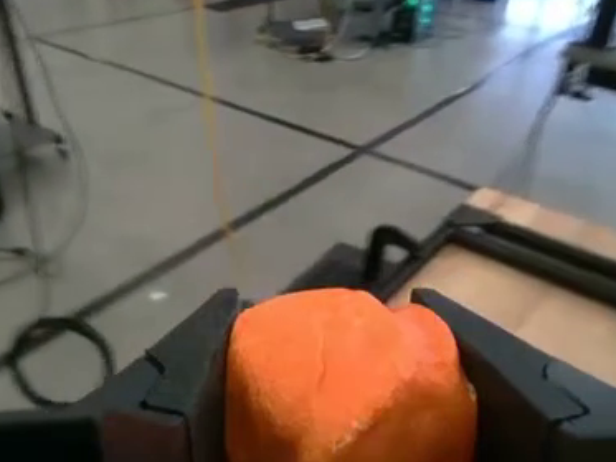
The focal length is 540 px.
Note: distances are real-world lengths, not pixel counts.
> Measure how far the point at (597, 258) and the point at (321, 248) are from each other.
approx. 1.54m
> Identify the one closer to the camera: the point at (321, 248) or the point at (375, 5).
the point at (321, 248)
> Estimate the real-world distance between the point at (2, 94) and the point at (375, 5).
approx. 3.21m
> What's the camera depth reading for the point at (142, 264)?
approx. 2.04m
> How far is the point at (142, 264) from the point at (276, 390)?
approx. 2.07m
> Who's closer to the camera, the point at (597, 258) or the point at (276, 390)?
the point at (276, 390)
